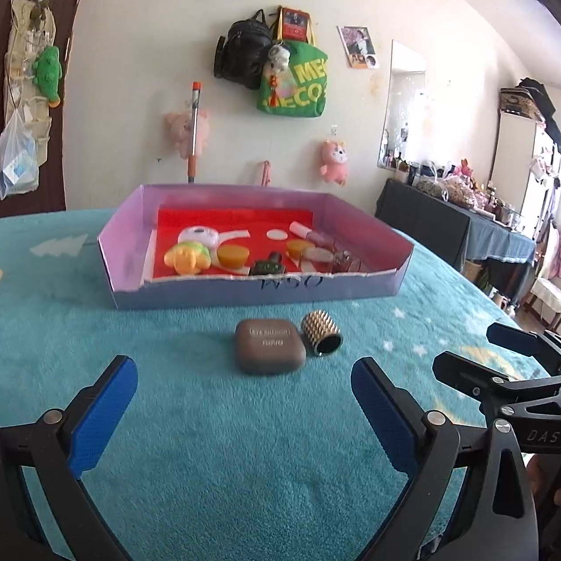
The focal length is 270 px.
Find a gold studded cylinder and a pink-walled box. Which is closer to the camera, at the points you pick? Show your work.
Gold studded cylinder: at (322, 334), depth ~ 19.4 cm
Pink-walled box: at (221, 290), depth ~ 22.5 cm
Comparison: 19.4 < 22.5
Answer: gold studded cylinder
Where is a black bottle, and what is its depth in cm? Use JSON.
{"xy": [268, 266], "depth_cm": 27.2}
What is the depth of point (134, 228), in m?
0.33
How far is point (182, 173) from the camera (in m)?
1.25
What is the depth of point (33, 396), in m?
0.13
